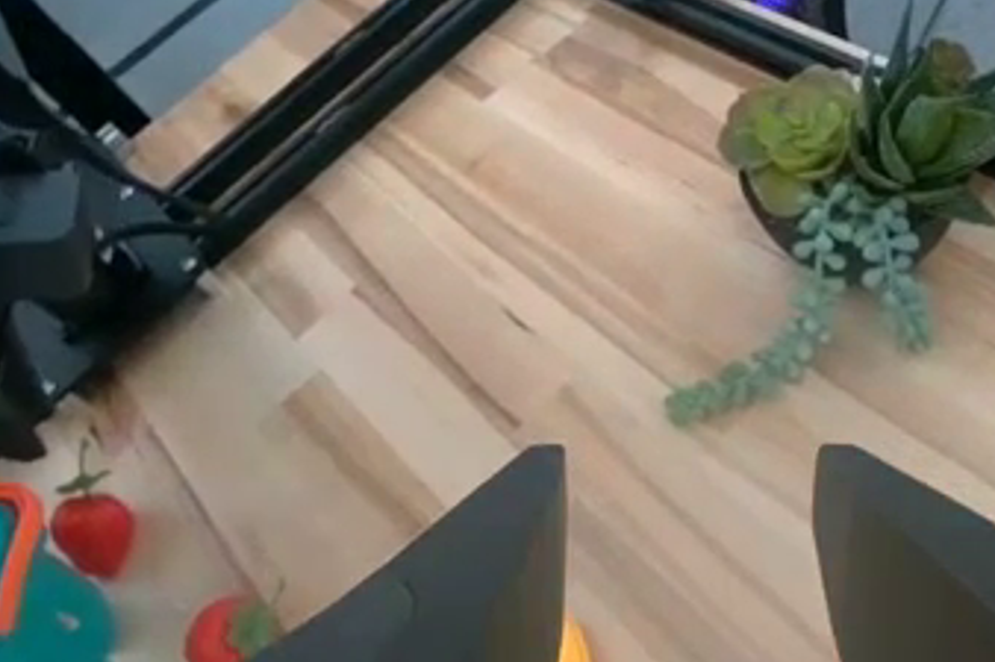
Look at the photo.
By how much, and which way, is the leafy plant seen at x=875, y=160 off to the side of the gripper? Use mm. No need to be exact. 95 mm right
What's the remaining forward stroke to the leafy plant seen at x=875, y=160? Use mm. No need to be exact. approximately 288 mm
